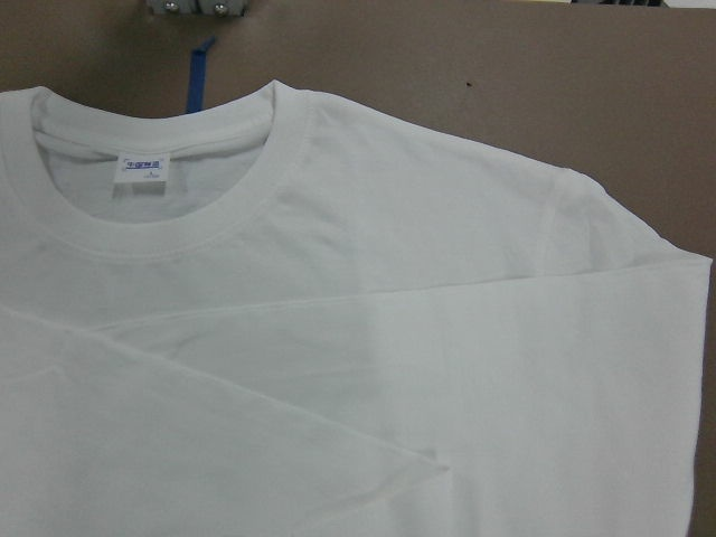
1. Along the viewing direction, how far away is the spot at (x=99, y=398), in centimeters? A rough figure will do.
~27 cm
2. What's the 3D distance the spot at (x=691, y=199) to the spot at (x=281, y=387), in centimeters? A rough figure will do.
~29 cm
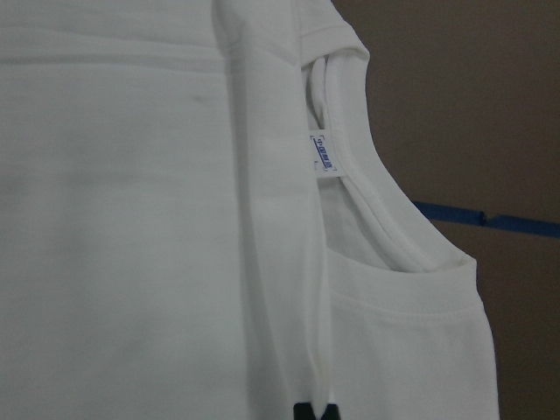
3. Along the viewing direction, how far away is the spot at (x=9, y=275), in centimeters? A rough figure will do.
~16 cm
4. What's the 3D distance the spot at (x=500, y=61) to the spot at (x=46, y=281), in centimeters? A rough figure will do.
~33 cm
